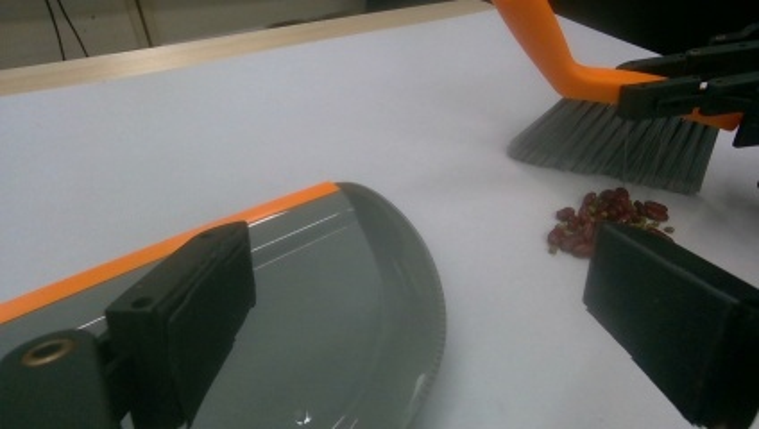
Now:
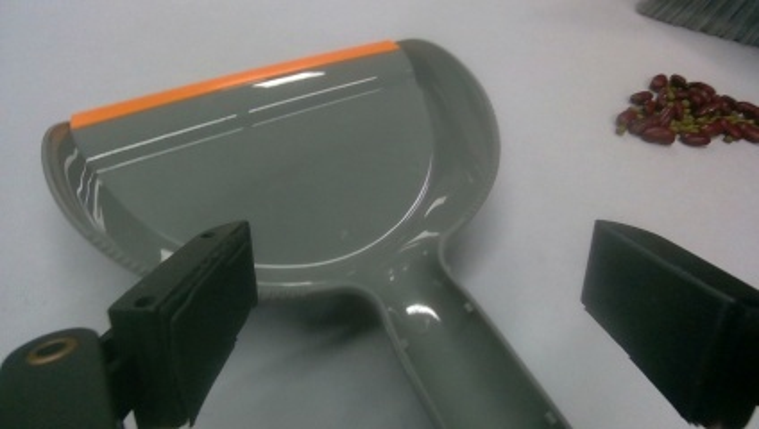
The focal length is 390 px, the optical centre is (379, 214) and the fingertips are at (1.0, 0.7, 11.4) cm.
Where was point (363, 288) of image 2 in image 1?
out of view
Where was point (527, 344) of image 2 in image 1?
out of view
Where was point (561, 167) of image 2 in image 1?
[505, 297]
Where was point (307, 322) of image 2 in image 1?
out of view
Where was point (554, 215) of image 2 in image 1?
[507, 353]
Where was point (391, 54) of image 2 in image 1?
[333, 195]
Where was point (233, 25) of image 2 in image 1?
[175, 180]
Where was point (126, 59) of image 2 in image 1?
[61, 230]
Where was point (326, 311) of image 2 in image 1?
out of view
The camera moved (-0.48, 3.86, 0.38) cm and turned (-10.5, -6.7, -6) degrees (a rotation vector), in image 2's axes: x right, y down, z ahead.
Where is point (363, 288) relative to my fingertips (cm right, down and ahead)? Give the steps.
In image 1: out of view, so can't triangulate
Estimated depth ≈ 14.8 cm
Right of the camera = (x - centre x) · depth / focal length = (363 - 379) · 14.8 / 390 = -0.6 cm
Down from the camera = (y - centre y) · depth / focal length = (288 - 214) · 14.8 / 390 = 2.8 cm
From the fingertips = (right, down, depth) - fingertips = (-0.6, 2.8, 14.8) - (1.0, 0.7, 11.4) = (-1.6, 2.1, 3.4) cm
Between the fingers? no
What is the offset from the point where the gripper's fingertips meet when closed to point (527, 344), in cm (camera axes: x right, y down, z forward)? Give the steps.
In image 1: out of view, so can't triangulate
Estimated depth ≈ 14.6 cm
Right of the camera = (x - centre x) · depth / focal length = (527 - 379) · 14.6 / 390 = 5.5 cm
Down from the camera = (y - centre y) · depth / focal length = (344 - 214) · 14.6 / 390 = 4.9 cm
From the fingertips = (right, down, depth) - fingertips = (5.5, 4.9, 14.6) - (1.0, 0.7, 11.4) = (4.5, 4.2, 3.2) cm
Between the fingers? no
